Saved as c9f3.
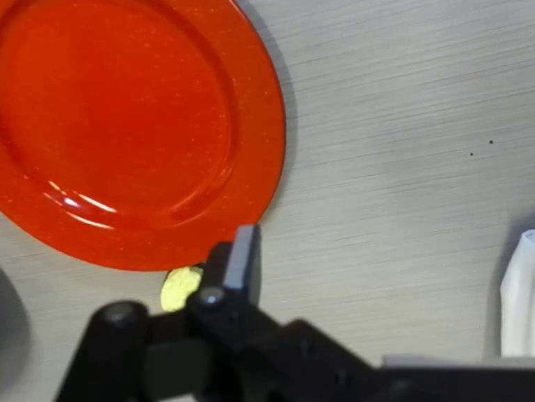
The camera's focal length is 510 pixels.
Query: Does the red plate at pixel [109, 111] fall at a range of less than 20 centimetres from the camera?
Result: No.
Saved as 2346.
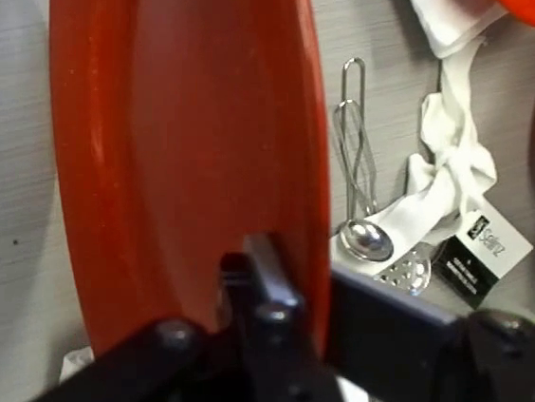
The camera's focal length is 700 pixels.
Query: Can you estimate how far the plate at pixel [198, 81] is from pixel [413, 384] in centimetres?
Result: Approximately 12 centimetres.
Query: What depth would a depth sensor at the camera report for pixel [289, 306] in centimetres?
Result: Approximately 13 centimetres.
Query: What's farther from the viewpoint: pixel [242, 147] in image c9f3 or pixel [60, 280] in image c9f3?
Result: Pixel [60, 280] in image c9f3.
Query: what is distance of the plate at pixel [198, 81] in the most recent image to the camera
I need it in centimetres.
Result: Approximately 20 centimetres.
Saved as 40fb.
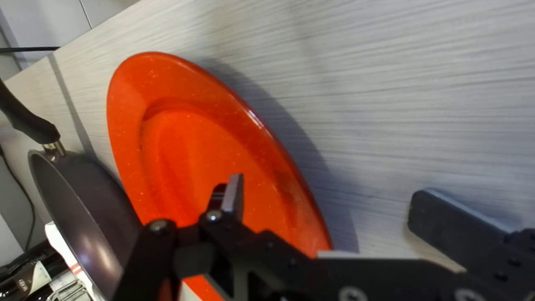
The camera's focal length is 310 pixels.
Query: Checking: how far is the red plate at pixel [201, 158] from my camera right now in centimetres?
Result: Approximately 25 centimetres.
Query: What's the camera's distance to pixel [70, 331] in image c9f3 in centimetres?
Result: Approximately 52 centimetres.
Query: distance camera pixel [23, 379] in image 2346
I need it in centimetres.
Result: Approximately 38 centimetres.
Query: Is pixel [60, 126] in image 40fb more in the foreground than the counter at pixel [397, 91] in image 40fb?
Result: No.
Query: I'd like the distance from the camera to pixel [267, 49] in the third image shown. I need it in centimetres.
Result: Approximately 16 centimetres.
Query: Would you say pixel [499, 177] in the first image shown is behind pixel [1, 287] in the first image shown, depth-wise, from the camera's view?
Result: No.
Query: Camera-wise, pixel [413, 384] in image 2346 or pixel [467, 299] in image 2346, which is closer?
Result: Pixel [413, 384] in image 2346.
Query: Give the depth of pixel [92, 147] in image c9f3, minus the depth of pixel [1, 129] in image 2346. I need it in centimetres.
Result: 6 centimetres.
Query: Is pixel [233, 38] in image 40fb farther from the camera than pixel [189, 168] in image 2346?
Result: No.
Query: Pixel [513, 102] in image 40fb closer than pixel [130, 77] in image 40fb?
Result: Yes.
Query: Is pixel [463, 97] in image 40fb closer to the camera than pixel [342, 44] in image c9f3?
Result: Yes.
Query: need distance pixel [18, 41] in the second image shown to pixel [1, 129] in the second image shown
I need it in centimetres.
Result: Approximately 4 centimetres.
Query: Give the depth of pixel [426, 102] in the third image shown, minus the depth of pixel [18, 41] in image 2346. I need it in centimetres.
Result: -21 centimetres.
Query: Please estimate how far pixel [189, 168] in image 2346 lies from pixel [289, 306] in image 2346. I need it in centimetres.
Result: Approximately 10 centimetres.
